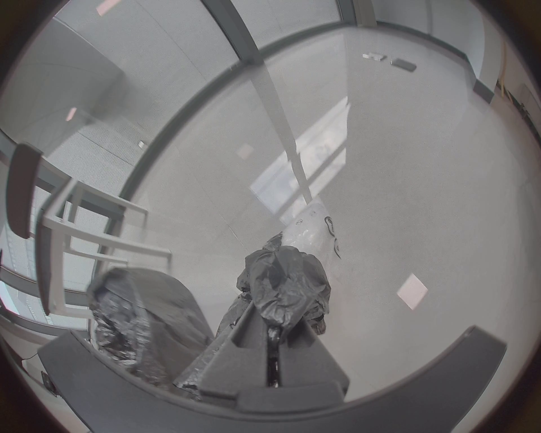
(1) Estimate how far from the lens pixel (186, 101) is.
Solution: 29.5 inches
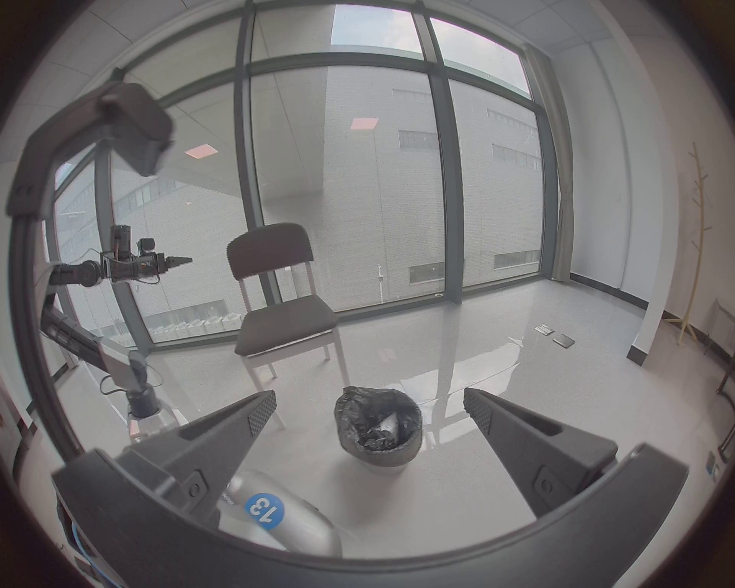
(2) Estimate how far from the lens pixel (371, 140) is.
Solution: 48.0 inches
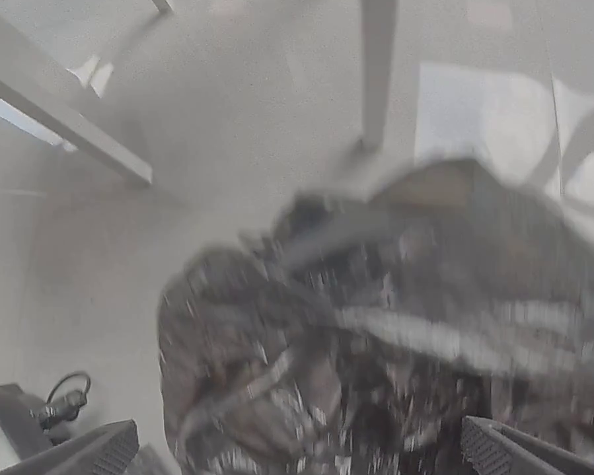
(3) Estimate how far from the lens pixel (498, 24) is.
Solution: 17.5 inches
